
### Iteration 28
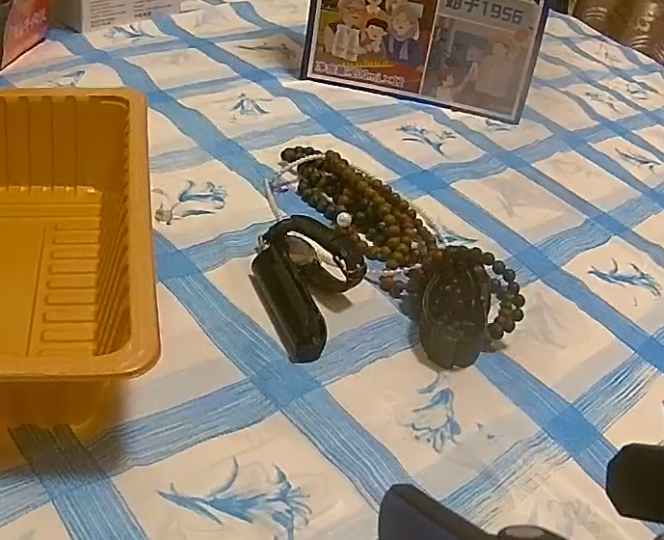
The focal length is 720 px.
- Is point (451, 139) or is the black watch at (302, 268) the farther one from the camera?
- point (451, 139)
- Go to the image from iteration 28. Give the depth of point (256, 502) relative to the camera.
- about 298 millimetres
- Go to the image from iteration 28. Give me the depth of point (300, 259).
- about 427 millimetres

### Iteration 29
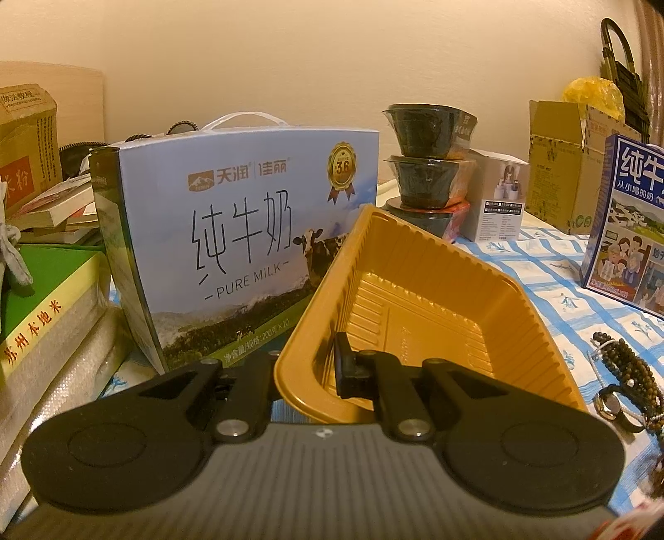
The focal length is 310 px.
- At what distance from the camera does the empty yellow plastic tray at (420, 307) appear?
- about 318 millimetres
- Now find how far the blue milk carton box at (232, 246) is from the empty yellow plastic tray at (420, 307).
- about 206 millimetres
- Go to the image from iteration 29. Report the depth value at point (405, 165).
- about 484 millimetres
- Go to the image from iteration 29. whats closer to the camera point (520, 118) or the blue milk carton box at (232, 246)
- the blue milk carton box at (232, 246)
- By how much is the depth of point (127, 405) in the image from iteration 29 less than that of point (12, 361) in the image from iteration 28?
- 192 millimetres
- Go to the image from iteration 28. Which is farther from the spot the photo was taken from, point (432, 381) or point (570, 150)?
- point (570, 150)
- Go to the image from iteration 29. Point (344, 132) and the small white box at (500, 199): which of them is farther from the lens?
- the small white box at (500, 199)
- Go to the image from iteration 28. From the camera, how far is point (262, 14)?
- about 853 millimetres
